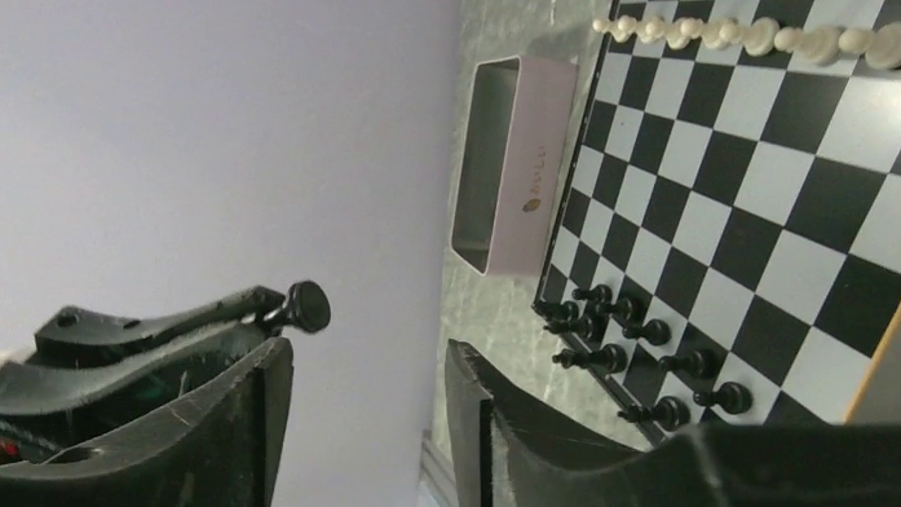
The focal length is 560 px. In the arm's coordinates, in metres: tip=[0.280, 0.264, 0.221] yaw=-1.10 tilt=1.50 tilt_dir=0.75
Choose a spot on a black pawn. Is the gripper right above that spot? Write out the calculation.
Black pawn: at (693, 364)
Spot straight below the gripper: (862, 386)
Error right in the image ~ -0.095 m
Error up in the image ~ 0.035 m
Image right, in the arm's axes = (cos(yaw), sin(yaw)) = (cos(-1.10), sin(-1.10)) = (0.454, -0.891)
Image up, in the arm's axes = (-sin(yaw), cos(yaw)) = (0.891, 0.454)
Move = error right * image right + error up * image up = -0.095 * (0.454, -0.891) + 0.035 * (0.891, 0.454) = (-0.012, 0.101) m
Goal = tip + move = (0.280, 0.264) + (-0.012, 0.101) = (0.268, 0.365) m
Distance to move = sqrt((-0.012)**2 + 0.101**2) = 0.102 m
Lined up (within 0.02 m)? 0.102 >= 0.02, so no
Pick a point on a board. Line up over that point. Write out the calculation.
Board: at (743, 215)
Spot straight below the gripper: (862, 386)
Error right in the image ~ -0.048 m
Error up in the image ~ 0.096 m
Image right, in the arm's axes = (cos(yaw), sin(yaw)) = (cos(-1.10), sin(-1.10)) = (0.454, -0.891)
Image up, in the arm's axes = (-sin(yaw), cos(yaw)) = (0.891, 0.454)
Move = error right * image right + error up * image up = -0.048 * (0.454, -0.891) + 0.096 * (0.891, 0.454) = (0.064, 0.086) m
Goal = tip + move = (0.280, 0.264) + (0.064, 0.086) = (0.344, 0.350) m
Distance to move = sqrt(0.064**2 + 0.086**2) = 0.107 m
Already lined up (within 0.02 m)? 0.107 >= 0.02, so no
